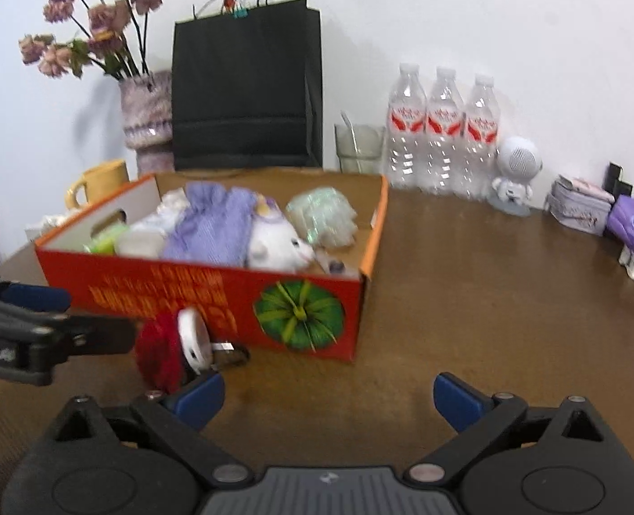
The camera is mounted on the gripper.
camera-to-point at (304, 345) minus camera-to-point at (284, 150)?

-29.2 cm.

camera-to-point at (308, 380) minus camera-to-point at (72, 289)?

-5.2 cm.

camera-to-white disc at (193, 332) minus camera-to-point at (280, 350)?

-3.9 cm.

